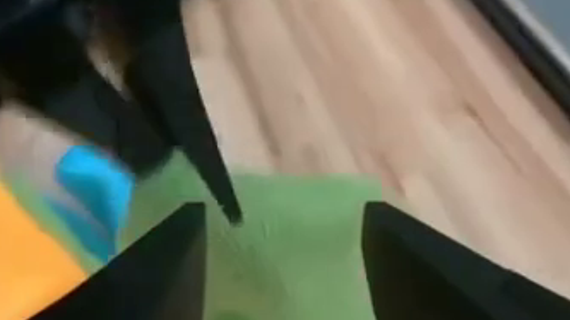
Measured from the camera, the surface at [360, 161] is 510 millimeters away.
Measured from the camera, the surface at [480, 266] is 81 millimeters away.
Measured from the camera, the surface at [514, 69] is 531 millimeters away.
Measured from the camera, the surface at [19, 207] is 400 millimeters away.
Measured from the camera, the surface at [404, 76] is 547 millimeters away.
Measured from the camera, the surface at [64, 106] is 147 millimeters away.
